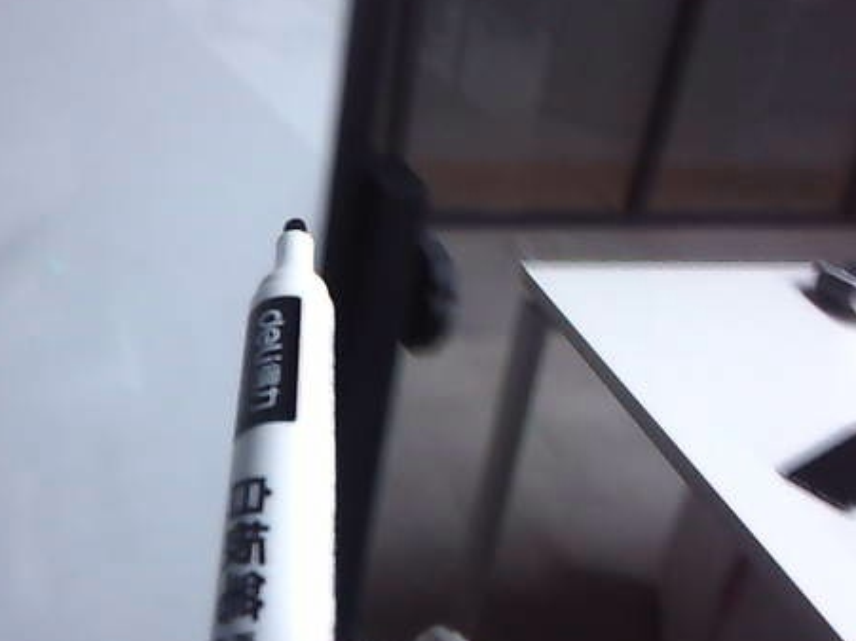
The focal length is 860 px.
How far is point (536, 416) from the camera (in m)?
2.283
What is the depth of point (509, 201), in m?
3.332
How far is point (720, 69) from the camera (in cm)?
322.3
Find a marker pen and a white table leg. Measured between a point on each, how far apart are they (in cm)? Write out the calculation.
Marker pen: at (274, 621), depth ≈ 9.8 cm
White table leg: at (530, 321), depth ≈ 127.8 cm
Difference across the image ≈ 27.9 cm
Depth difference = 127.8 − 9.8 = 118.0 cm
Total distance = √(difference across the image² + depth difference²) = √(27.9² + 118.0²) = 121.3 cm
